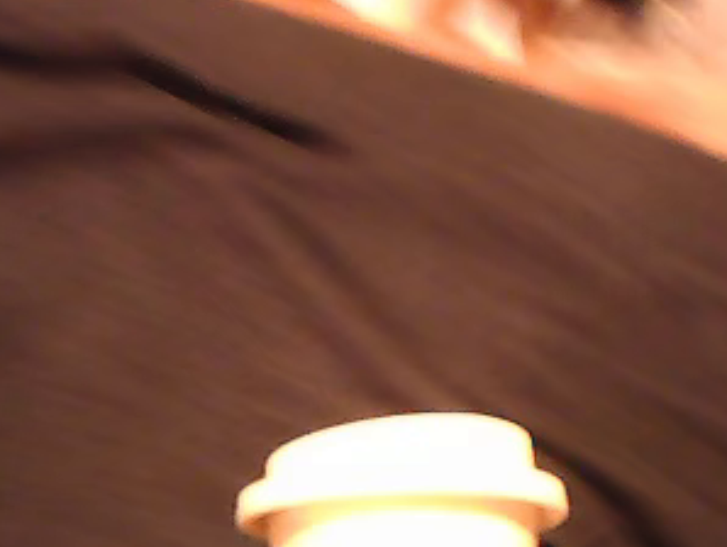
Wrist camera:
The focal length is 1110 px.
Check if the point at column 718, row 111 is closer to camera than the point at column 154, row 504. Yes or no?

No.

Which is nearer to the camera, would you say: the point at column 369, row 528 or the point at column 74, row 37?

The point at column 369, row 528.

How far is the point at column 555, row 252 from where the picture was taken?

Roughly 41.1 cm.

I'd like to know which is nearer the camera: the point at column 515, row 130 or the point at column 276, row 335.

The point at column 276, row 335.

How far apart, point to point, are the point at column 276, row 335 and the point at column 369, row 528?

Roughly 28.4 cm.

